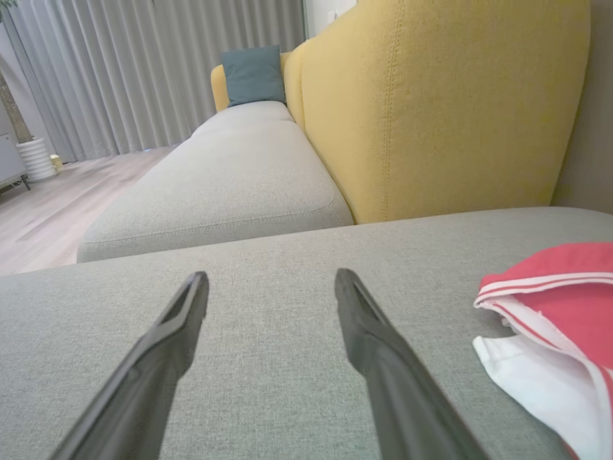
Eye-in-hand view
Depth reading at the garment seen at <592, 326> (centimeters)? 18.5 cm
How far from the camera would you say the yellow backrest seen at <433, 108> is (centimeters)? 47.2 cm
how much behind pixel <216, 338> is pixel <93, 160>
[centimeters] 315.5 cm
